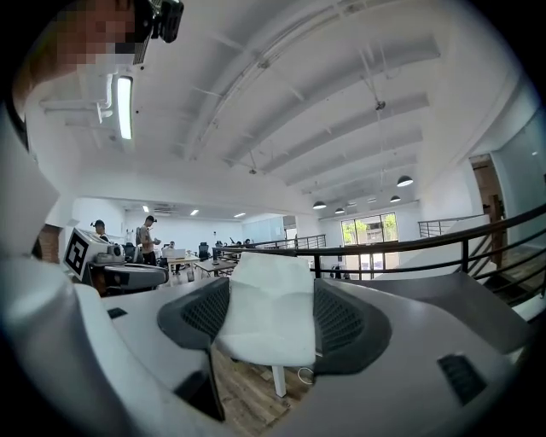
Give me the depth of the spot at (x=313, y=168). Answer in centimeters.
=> 512.2 cm
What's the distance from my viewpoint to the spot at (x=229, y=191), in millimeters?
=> 4066 mm
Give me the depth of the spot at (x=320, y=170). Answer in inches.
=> 195.0 in
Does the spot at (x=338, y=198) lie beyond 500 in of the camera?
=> no
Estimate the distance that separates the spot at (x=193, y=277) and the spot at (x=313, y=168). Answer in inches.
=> 237.7 in
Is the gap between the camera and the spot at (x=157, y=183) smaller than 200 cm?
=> no
